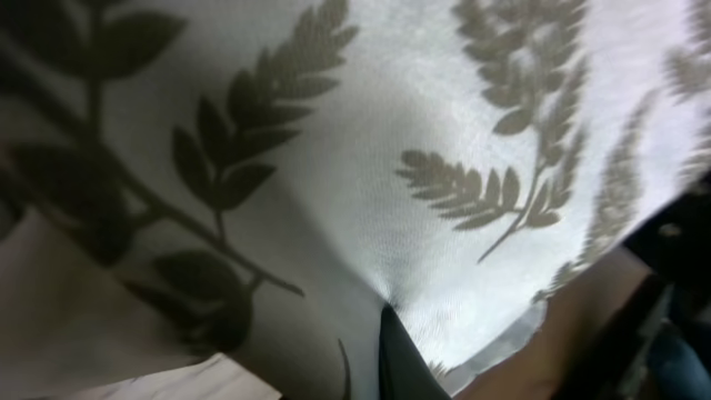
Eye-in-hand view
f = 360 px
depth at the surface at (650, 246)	16 centimeters.
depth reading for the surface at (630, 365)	32 centimeters.
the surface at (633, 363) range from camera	33 centimeters.
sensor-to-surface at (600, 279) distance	32 centimeters.
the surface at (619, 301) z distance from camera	37 centimeters.
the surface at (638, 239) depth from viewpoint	17 centimeters.
